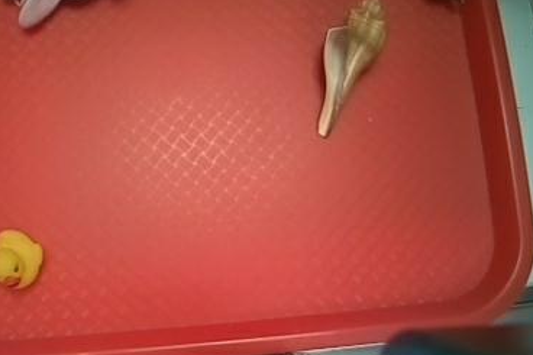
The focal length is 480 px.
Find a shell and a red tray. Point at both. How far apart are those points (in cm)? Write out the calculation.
Shell: at (351, 58), depth ≈ 29.6 cm
Red tray: at (199, 335), depth ≈ 28.6 cm
Gap in the image plane ≈ 19.5 cm
Depth gap = 29.6 - 28.6 = 1.0 cm
Distance = sqrt(gap in the image plane^2 + depth gap^2) = sqrt(19.5^2 + 1.0^2) = 19.5 cm
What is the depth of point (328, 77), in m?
0.299
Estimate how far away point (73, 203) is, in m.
0.297
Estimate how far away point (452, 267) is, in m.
0.302
